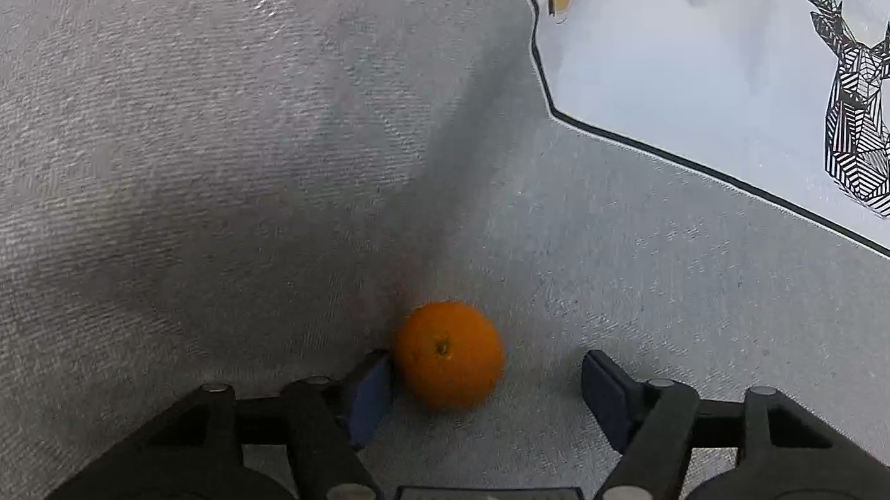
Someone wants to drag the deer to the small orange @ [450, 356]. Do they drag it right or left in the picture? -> left
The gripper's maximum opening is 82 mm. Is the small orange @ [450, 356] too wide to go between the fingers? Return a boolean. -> false
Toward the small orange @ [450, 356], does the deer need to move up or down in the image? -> down
